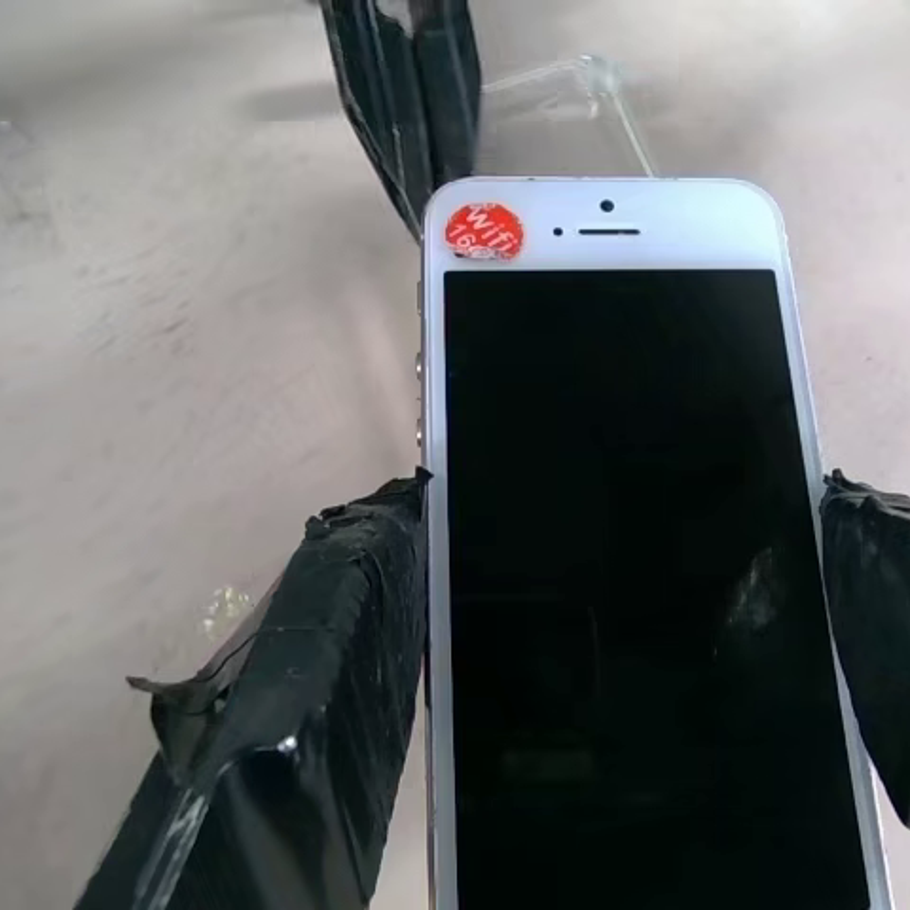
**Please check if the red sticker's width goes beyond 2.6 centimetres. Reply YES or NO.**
NO

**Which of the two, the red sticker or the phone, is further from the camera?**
red sticker

